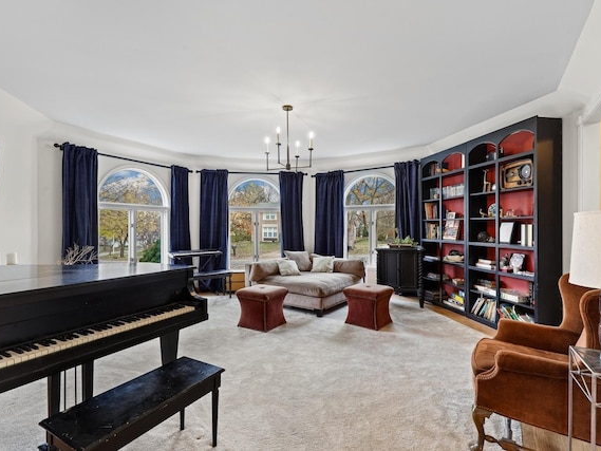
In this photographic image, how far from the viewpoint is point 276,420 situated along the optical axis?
2.08m

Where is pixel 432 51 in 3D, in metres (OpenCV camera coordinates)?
(1.02, -1.35, 2.51)

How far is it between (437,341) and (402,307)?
1478 millimetres

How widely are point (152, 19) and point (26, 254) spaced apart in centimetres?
334

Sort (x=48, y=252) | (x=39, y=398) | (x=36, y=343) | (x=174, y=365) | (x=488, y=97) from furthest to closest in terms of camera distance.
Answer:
(x=48, y=252) → (x=488, y=97) → (x=39, y=398) → (x=174, y=365) → (x=36, y=343)

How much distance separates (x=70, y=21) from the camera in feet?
6.78

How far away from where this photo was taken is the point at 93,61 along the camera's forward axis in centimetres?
258

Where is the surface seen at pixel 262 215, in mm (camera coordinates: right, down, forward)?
(-810, -200, 6743)

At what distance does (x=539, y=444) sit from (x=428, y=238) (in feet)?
12.5

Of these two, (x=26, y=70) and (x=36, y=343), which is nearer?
(x=36, y=343)

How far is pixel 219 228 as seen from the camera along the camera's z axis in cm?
626

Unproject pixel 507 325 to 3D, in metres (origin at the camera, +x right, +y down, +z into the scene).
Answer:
(1.47, 0.72, 2.33)

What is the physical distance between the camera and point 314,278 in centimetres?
502

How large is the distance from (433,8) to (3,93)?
12.8ft

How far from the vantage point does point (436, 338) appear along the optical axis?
12.0ft

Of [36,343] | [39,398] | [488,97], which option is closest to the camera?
[36,343]

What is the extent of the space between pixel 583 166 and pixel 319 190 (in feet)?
13.3

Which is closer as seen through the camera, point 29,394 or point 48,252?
point 29,394

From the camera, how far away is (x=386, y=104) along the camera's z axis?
11.9 feet

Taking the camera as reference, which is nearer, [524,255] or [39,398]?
[39,398]

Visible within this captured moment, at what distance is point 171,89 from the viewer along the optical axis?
313 centimetres

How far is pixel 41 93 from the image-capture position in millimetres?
3164

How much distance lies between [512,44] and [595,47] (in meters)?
0.54
